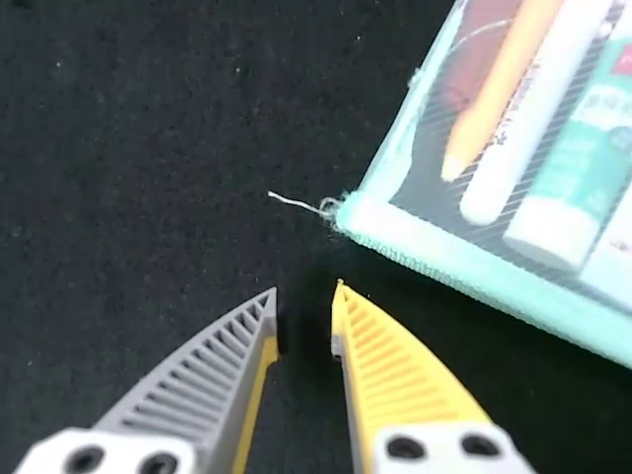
<question>Let me know the depth of the surface at column 315, row 16.
a. 2.8 in b. 5.4 in c. 1.5 in</question>
<answer>b. 5.4 in</answer>
<question>Is the distance from the camera to the surface at column 140, row 457 smaller than the distance from the camera to the surface at column 36, row 22?
a. Yes b. No</question>
<answer>a. Yes</answer>
<question>Would you say the surface at column 356, row 353 sits under 2.5 in away from the camera?
a. No b. Yes</question>
<answer>a. No</answer>
<question>camera to the surface at column 85, row 220 distance pls
a. 5.5 in b. 24.2 in c. 11.5 in</question>
<answer>a. 5.5 in</answer>
<question>Tell me the distance from the viewpoint to the surface at column 281, row 454.
a. 2.7 in b. 5.1 in</question>
<answer>b. 5.1 in</answer>
<question>What's the z-distance of the surface at column 217, row 63 from the camera?
a. 5.4 in b. 2.7 in</question>
<answer>a. 5.4 in</answer>
